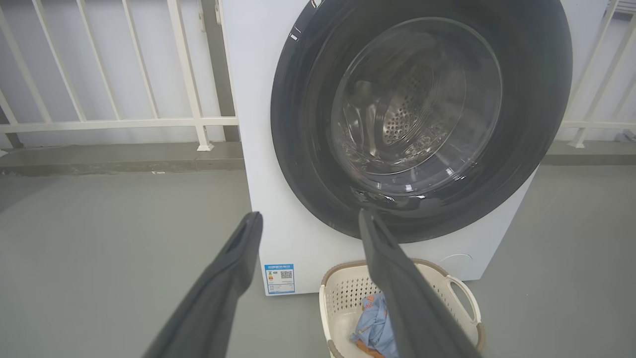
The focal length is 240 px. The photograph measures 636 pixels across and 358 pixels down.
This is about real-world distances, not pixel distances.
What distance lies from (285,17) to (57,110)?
109.2 centimetres

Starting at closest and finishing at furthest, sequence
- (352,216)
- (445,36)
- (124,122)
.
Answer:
1. (445,36)
2. (352,216)
3. (124,122)

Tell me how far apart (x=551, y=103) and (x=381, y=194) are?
0.303 meters

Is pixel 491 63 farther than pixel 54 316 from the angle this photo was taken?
No

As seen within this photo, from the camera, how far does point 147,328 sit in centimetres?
52.0

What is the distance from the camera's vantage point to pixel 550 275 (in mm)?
673

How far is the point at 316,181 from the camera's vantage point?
1.367ft

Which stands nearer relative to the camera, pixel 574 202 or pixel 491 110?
pixel 491 110

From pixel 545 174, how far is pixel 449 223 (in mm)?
1193

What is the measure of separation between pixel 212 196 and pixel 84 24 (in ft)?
2.350

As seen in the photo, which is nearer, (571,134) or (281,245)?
(281,245)

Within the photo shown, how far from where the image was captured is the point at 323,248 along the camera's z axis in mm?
521

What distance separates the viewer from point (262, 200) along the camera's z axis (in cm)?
44.7

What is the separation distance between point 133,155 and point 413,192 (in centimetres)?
107.6

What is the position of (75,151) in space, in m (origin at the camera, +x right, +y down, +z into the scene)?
(-1.005, -0.092, 0.990)

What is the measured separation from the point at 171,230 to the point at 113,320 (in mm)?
289

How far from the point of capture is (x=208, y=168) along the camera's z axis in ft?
3.374

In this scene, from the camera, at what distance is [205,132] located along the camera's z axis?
1.039 meters

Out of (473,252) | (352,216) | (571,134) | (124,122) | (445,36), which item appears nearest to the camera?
(445,36)

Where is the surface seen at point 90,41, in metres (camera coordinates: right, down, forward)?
(-0.772, -0.451, 0.797)

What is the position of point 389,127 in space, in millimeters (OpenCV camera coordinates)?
(137, -88, 465)

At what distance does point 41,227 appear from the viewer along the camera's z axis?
0.753 meters

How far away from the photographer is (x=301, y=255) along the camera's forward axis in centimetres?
52.4
